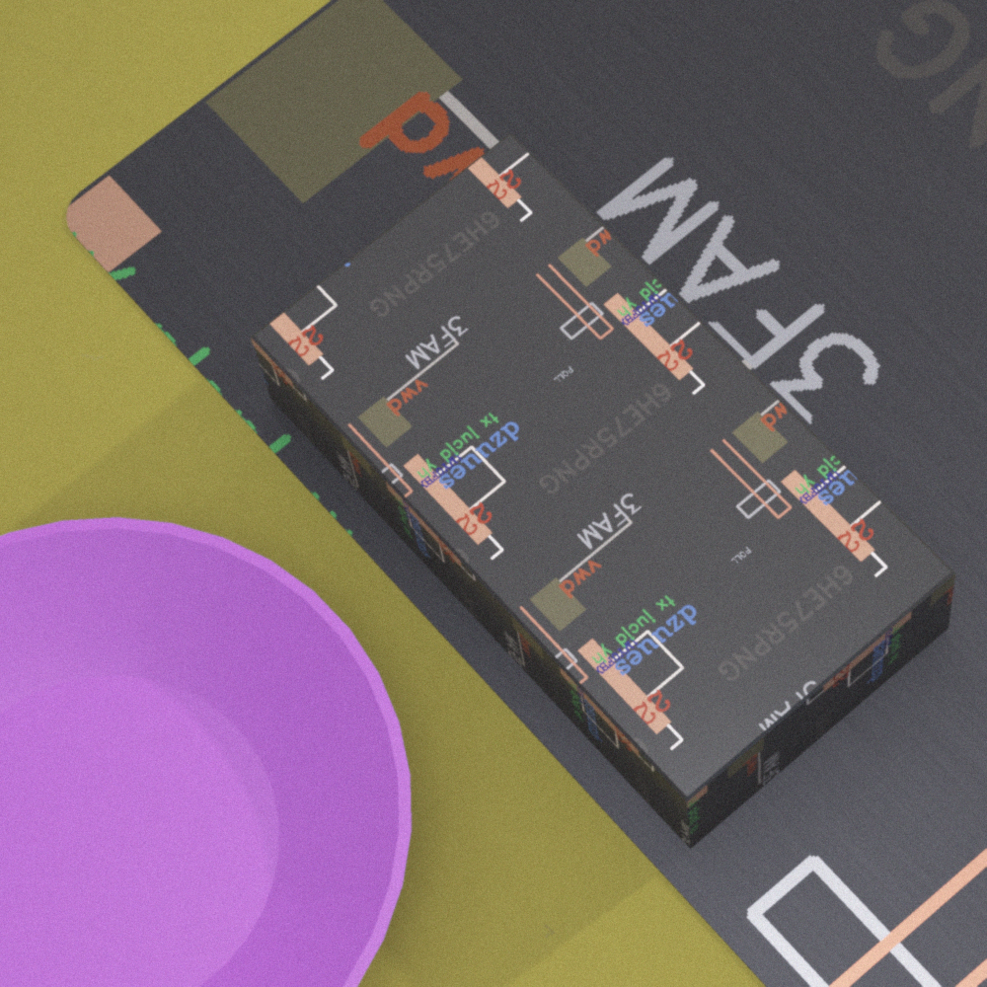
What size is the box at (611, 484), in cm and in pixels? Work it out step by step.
Real size ≈ 17.1 cm
Opposite edges: (379, 235), (835, 724)
Size in pixels = √((835 − 379)² + (724 − 235)²) = 669 px
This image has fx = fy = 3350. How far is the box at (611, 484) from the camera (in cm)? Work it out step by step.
Depth = focal length × real size / size in pixels = 3350 × 17.1 / 669 = 85.6 cm
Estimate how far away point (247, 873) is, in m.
0.832
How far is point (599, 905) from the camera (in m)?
0.826
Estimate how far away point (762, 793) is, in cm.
83.4
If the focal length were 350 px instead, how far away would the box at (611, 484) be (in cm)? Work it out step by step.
Depth = focal length × real size / size in pixels = 350 × 17.1 / 669 = 8.9 cm
